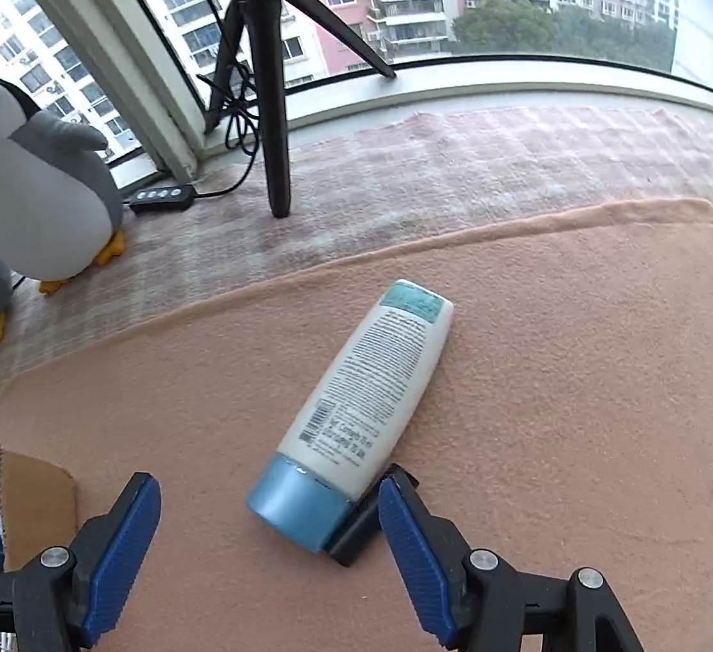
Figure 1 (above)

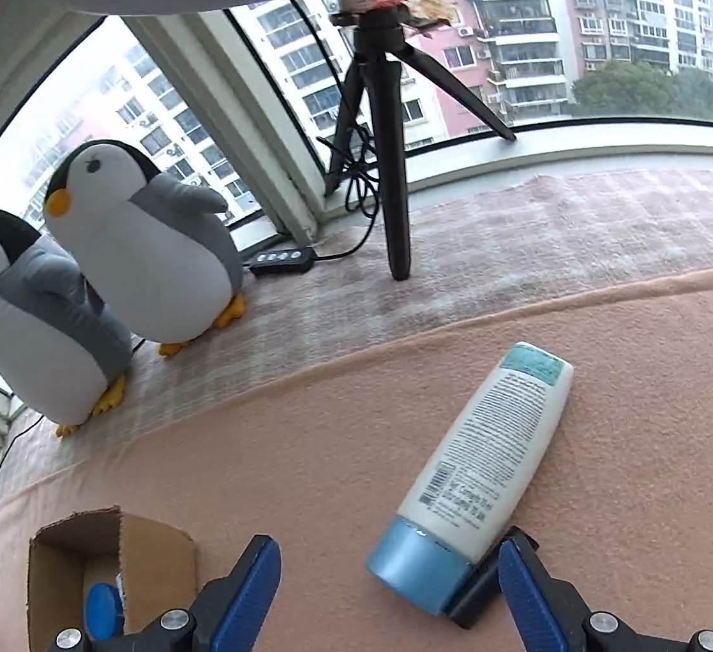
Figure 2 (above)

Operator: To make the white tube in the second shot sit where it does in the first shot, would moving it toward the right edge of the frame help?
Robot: no
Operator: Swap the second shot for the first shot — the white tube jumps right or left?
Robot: left
